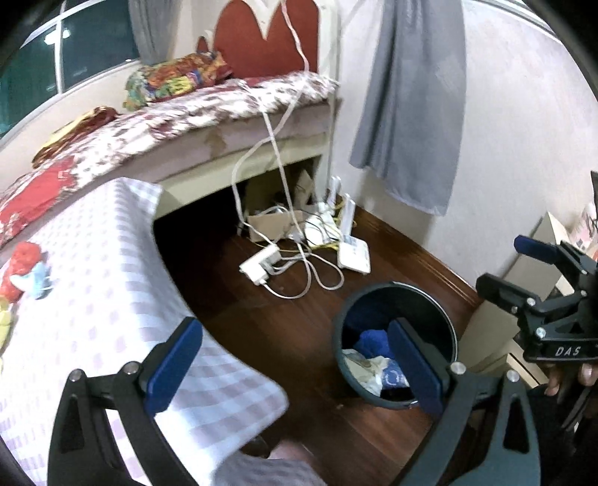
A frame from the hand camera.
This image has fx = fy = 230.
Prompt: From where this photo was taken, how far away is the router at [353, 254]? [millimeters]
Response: Its depth is about 745 mm.

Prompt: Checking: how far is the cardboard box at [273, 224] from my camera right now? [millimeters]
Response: Its depth is about 788 mm.

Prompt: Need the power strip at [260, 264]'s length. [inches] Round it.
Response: Looks like 5 in.

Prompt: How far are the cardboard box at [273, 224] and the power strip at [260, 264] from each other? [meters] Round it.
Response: The distance is about 0.16 m.

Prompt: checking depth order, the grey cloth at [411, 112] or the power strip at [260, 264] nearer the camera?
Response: the grey cloth

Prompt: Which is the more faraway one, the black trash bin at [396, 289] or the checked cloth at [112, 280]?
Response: My answer is the black trash bin.

